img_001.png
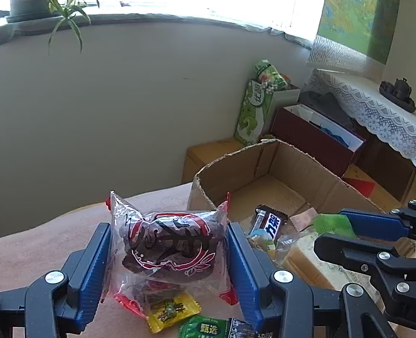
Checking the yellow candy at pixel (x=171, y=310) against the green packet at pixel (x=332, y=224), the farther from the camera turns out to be the yellow candy.
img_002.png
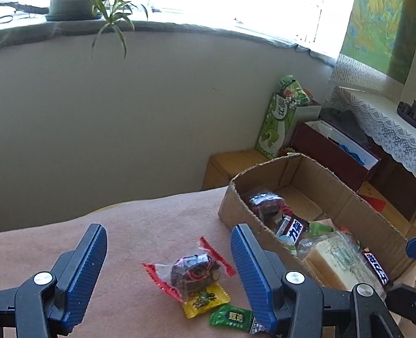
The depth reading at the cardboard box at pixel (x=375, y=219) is 30 centimetres.
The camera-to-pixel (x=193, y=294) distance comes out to 22 centimetres.
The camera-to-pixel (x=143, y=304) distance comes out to 21 centimetres.
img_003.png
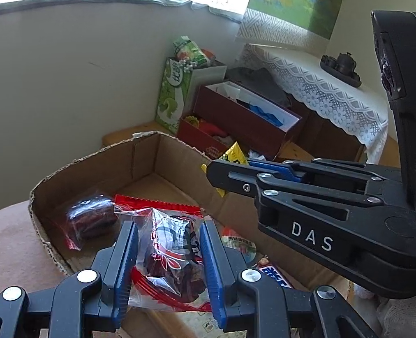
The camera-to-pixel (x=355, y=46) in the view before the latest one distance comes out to 95 centimetres.
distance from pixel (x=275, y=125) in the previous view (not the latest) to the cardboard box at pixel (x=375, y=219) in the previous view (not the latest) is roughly 66 centimetres
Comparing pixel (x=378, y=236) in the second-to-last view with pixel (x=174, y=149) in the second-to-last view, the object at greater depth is pixel (x=174, y=149) in the second-to-last view.
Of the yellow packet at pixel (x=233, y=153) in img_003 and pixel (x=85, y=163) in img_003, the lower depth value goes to the yellow packet at pixel (x=233, y=153) in img_003.
